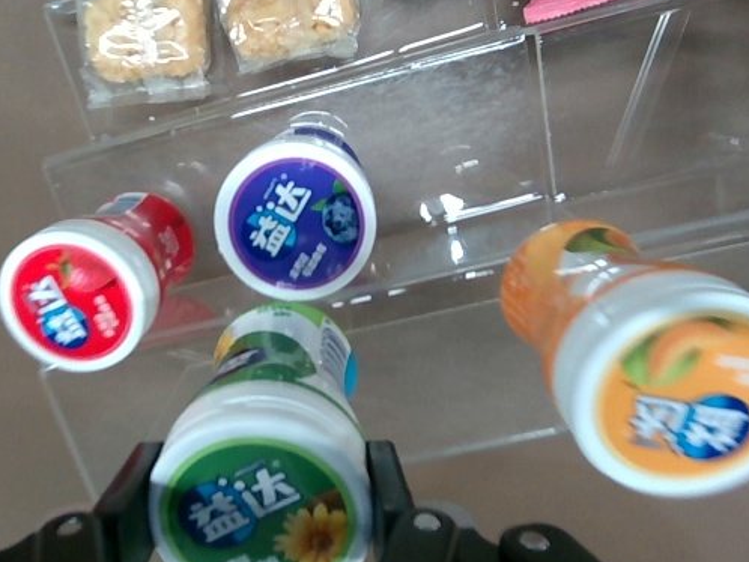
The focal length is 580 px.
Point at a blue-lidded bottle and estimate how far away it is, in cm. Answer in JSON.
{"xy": [295, 223], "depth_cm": 19.4}
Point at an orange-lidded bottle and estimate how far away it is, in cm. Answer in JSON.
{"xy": [638, 371], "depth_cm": 13.5}
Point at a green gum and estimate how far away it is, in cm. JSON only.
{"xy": [262, 507], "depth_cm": 13.2}
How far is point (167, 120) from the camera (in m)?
0.34
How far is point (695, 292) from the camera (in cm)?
13.3
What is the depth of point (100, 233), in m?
0.21
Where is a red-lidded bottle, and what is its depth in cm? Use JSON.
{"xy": [81, 295], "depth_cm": 20.7}
